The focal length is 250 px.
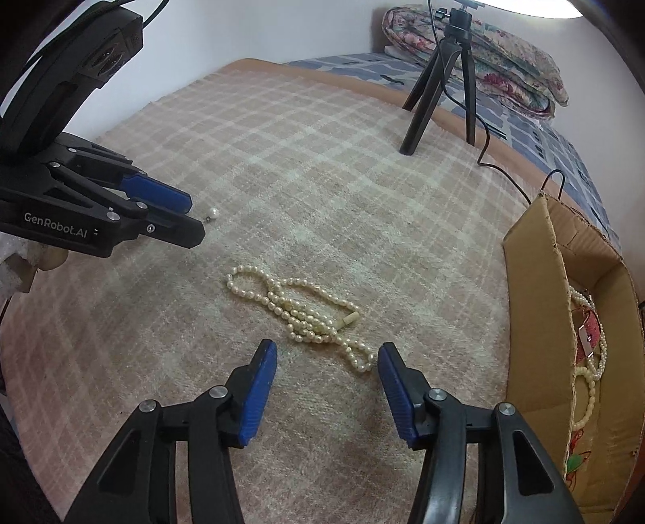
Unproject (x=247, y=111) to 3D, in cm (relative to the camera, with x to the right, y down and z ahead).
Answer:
(-10.1, -22.2, 26.0)

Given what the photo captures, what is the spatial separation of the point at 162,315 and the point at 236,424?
0.101m

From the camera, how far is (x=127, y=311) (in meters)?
0.130

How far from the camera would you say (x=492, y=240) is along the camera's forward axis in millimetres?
177

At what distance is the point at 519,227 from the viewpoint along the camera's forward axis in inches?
5.91

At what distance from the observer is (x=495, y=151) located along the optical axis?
0.267 m

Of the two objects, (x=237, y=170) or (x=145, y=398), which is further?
(x=237, y=170)

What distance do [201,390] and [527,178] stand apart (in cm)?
43.3

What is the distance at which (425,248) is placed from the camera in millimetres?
166

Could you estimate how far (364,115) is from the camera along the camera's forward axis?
266 mm

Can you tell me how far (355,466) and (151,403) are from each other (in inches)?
3.87

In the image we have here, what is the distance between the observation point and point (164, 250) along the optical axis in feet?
0.505

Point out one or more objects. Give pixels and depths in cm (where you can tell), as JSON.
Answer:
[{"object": "black tripod", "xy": [440, 81], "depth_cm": 17.8}, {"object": "tangled pearl necklace", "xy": [300, 312]}, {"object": "open cardboard box", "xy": [539, 306]}]

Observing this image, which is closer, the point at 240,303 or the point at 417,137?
the point at 240,303

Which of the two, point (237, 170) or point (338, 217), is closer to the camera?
point (338, 217)

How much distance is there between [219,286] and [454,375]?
0.150 metres

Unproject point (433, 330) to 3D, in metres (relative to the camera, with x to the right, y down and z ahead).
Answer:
(0.065, 0.030, 0.136)

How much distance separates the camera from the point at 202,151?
0.213 metres
